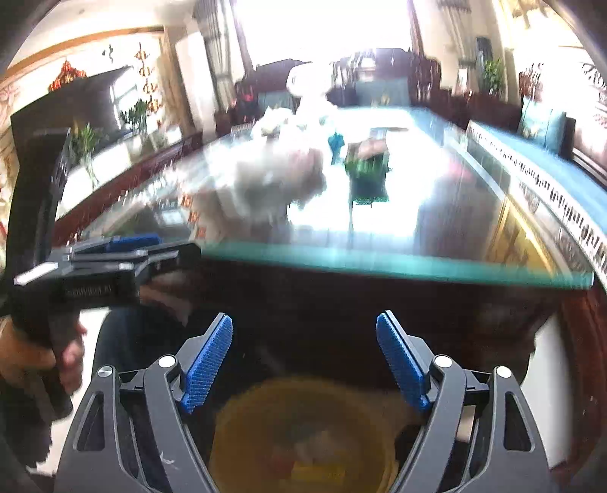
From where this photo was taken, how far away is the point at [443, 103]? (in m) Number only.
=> 1.2
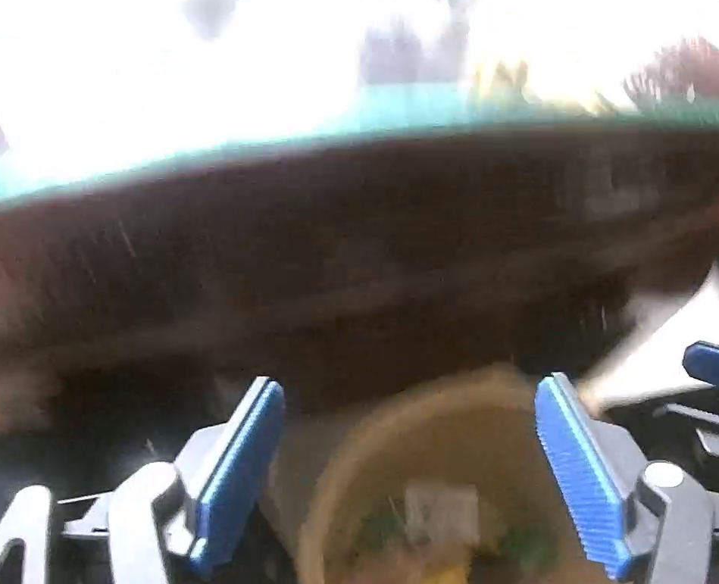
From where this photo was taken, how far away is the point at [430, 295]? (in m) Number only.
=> 0.3
